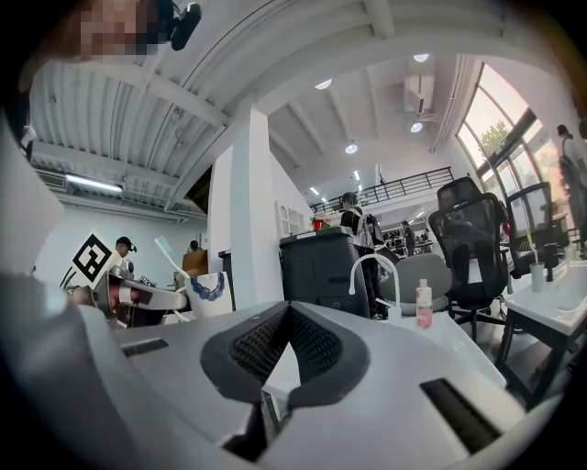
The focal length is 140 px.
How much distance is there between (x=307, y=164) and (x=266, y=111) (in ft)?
18.018

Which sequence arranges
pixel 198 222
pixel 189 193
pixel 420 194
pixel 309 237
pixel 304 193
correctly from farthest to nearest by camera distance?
1. pixel 304 193
2. pixel 420 194
3. pixel 198 222
4. pixel 189 193
5. pixel 309 237

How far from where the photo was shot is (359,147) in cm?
495.1

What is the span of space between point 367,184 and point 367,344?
6.888 m

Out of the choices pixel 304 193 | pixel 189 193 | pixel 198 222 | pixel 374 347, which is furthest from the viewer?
pixel 304 193

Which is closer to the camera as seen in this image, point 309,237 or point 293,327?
point 293,327

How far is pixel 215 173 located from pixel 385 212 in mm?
5859

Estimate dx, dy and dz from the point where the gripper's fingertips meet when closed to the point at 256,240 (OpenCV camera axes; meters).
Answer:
(-0.206, -0.013, 0.673)

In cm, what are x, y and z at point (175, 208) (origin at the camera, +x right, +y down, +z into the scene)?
(-303.2, -62.4, 291.2)

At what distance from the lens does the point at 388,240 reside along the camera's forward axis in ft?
16.520

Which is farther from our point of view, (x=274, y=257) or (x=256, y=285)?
(x=274, y=257)

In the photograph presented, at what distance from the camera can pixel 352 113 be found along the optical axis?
3712mm

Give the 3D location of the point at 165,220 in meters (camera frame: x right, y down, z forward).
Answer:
(-3.592, -0.345, 3.071)

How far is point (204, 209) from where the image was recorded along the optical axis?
274.0 cm

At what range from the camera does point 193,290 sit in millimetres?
186

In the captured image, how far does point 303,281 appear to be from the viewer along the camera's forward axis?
889 millimetres

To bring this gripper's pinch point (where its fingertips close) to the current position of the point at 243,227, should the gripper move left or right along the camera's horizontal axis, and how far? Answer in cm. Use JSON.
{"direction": "left", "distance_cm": 29.0}

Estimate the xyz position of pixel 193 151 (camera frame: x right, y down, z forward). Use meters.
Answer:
(-1.533, -1.241, 1.665)

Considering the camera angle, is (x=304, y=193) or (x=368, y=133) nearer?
(x=368, y=133)

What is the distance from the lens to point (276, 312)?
0.091 metres

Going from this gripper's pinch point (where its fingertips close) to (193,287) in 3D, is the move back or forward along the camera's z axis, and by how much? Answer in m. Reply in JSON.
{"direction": "forward", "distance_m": 0.080}

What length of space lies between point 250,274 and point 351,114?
19.058 feet

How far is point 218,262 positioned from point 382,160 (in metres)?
6.667

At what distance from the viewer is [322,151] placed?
5433mm

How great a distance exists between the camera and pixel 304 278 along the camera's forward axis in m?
0.886

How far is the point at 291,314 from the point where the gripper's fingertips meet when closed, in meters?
0.014

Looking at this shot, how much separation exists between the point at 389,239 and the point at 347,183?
3110 millimetres
